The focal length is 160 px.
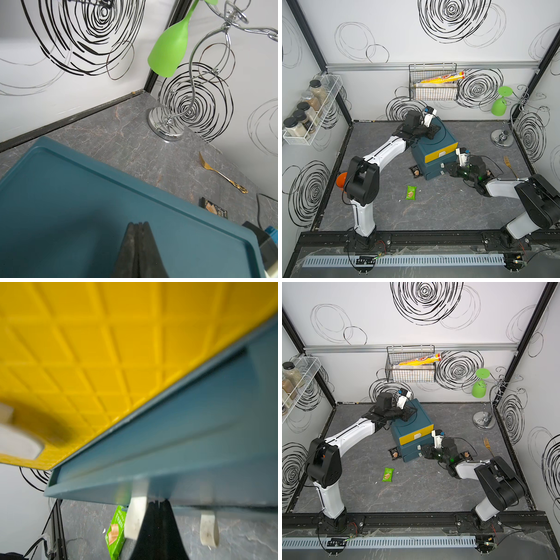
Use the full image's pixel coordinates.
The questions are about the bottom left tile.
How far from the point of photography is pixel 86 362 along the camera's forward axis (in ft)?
0.14

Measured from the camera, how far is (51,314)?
0.04 metres

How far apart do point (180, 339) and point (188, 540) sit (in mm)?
207

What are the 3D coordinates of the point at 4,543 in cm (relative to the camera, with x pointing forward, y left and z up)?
(64.4, 48.8, -42.5)

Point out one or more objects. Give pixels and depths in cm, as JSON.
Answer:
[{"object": "drawer handle", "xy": [137, 513], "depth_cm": 9.0}]

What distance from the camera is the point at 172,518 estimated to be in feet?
0.24

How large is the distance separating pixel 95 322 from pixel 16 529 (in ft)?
2.83

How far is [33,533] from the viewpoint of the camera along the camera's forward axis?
0.68 m

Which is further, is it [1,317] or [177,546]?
[177,546]

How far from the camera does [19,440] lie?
0.06 meters

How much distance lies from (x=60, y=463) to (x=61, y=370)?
0.288 feet

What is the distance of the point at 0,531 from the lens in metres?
0.64

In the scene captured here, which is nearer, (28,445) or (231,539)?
(28,445)

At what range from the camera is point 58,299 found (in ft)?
0.12

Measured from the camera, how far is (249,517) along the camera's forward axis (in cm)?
13.1

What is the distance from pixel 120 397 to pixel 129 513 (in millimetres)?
72

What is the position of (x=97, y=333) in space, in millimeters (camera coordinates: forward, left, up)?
(38, 9, 19)

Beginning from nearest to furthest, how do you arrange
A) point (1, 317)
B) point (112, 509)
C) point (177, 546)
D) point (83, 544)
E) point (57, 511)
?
1. point (1, 317)
2. point (177, 546)
3. point (112, 509)
4. point (83, 544)
5. point (57, 511)
